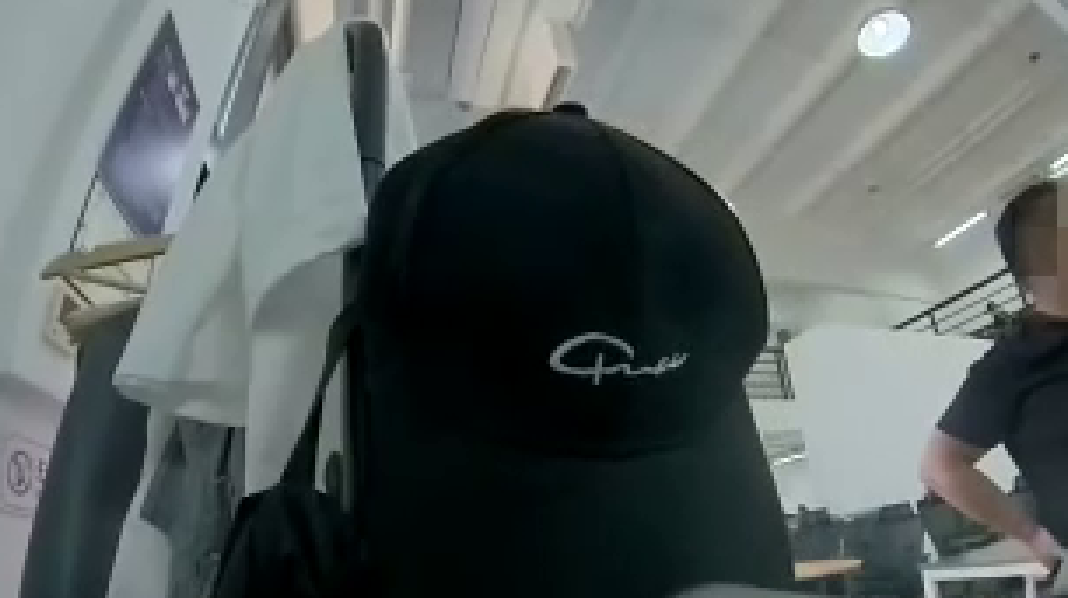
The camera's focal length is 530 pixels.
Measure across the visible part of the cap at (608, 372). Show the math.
Physical size ≈ 15.6 cm
Endpoints: (360, 382), (749, 367)
Size in pixels = √((749 − 360)² + (382 − 367)²) = 389 px
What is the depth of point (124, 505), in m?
0.377
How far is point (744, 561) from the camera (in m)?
0.176
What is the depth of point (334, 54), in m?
0.349
